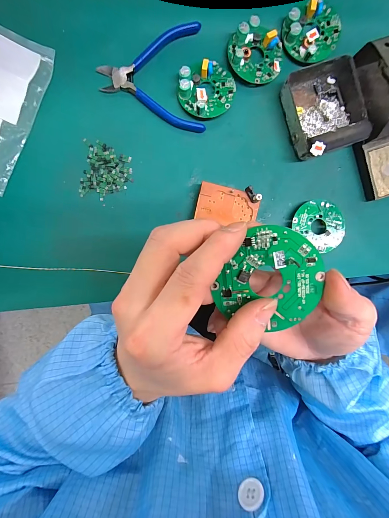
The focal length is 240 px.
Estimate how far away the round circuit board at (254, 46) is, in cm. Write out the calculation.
Opposite edges: (254, 15), (254, 85)
Actual span across the view ≈ 7.9 cm
Span in the image = 85 - 15 = 70 px
Distance from the camera = focal length * actual span / span in the image = 240 * 7.9 / 70 = 27.1 cm
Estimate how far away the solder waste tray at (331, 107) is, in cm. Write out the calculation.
Opposite edges: (312, 65), (336, 149)
Actual span across the view ≈ 10.0 cm
Span in the image = sqrt((336 - 312)^2 + (149 - 65)^2) = 87 px
Distance from the camera = focal length * actual span / span in the image = 240 * 10.0 / 87 = 27.6 cm
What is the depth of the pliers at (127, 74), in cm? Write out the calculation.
Opposite edges: (196, 21), (196, 133)
Actual span across the view ≈ 12.4 cm
Span in the image = 133 - 21 = 112 px
Distance from the camera = focal length * actual span / span in the image = 240 * 12.4 / 112 = 26.6 cm
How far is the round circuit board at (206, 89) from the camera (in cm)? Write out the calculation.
Opposite edges: (206, 58), (206, 120)
Actual span across the view ≈ 6.8 cm
Span in the image = 120 - 58 = 62 px
Distance from the camera = focal length * actual span / span in the image = 240 * 6.8 / 62 = 26.3 cm
